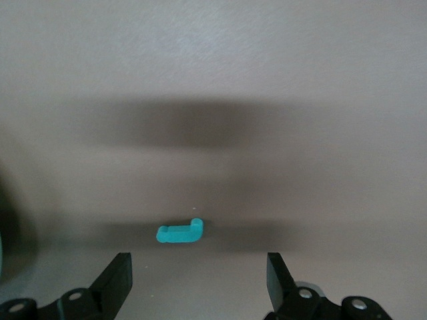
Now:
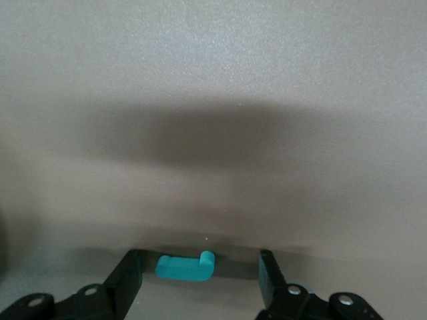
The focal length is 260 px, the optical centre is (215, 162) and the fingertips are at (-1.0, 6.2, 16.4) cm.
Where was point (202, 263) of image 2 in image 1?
[193, 228]
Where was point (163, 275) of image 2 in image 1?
[163, 240]
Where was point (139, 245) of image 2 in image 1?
[142, 217]
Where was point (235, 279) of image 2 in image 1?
[221, 238]
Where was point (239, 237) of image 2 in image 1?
[223, 206]
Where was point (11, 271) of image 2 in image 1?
[42, 249]
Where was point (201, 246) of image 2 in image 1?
[191, 213]
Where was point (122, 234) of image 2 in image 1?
[128, 207]
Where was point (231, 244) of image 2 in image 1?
[216, 211]
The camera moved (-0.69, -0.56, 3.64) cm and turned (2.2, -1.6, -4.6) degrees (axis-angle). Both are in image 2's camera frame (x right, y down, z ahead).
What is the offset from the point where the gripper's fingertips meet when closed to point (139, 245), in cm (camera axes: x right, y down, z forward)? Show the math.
In image 1: (142, 217)
Lens distortion: small
With the camera's turn undone = (142, 217) rotated by (-2.2, 1.6, 4.6) degrees = (145, 221)
Shift in y = 221 - 245 = -24 px
Pixels from centre = 221 - 162 = 59 px
Depth = (focal length * move down - pixels from centre * move ahead) / shift = (260 * (-0.56) - 59 * 3.64) / (-24) = (-145.6 - 214.76) / (-24) = -360.36 / (-24) = 15.0 cm
Right of the camera = (x - centre x) * depth / focal length = (139 - 215) * 15.0 / 260 = -4.4 cm
Down from the camera = (y - centre y) * depth / focal length = (245 - 162) * 15.0 / 260 = 4.8 cm
Offset = (right, down, depth) - fingertips = (-4.4, 4.8, 15.0) - (-1.0, 6.2, 16.4) = (-3.4, -1.4, -1.4) cm
Between the fingers? maybe
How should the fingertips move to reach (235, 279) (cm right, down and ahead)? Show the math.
In image 1: (221, 238)
Lens distortion: small
With the camera's turn undone = (221, 238) rotated by (-2.2, 1.6, 4.6) degrees = (222, 250)
Shift in y = 250 - 279 = -29 px
Pixels from centre = 250 - 162 = 88 px
Depth = (focal length * move down - pixels from centre * move ahead) / shift = (260 * (-0.56) - 88 * 3.64) / (-29) = (-145.6 - 320.32) / (-29) = -465.92 / (-29) = 16.1 cm
Right of the camera = (x - centre x) * depth / focal length = (235 - 215) * 16.1 / 260 = 1.2 cm
Down from the camera = (y - centre y) * depth / focal length = (279 - 162) * 16.1 / 260 = 7.2 cm
Offset = (right, down, depth) - fingertips = (1.2, 7.2, 16.1) - (-1.0, 6.2, 16.4) = (2.2, 1.0, -0.3) cm
Between the fingers? maybe
